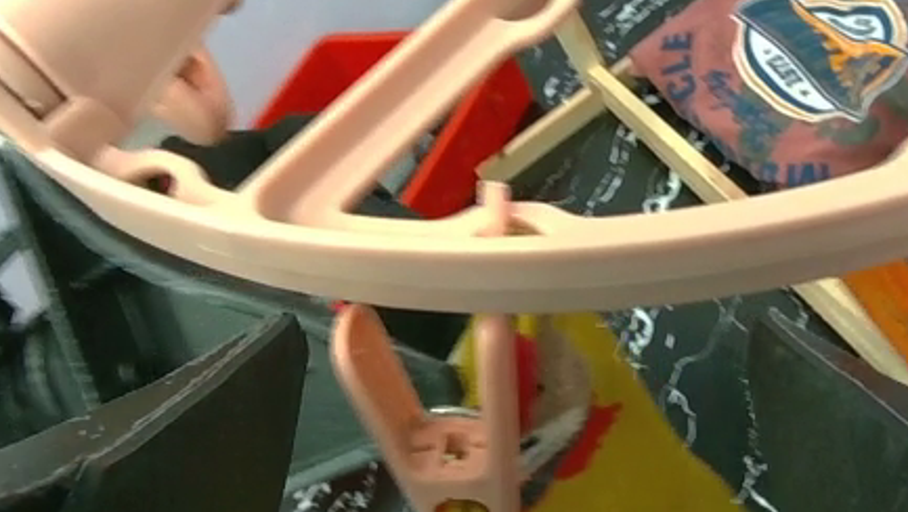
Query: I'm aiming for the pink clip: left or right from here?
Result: Left!
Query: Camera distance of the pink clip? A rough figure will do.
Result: It's roughly 16 centimeters from the lens.
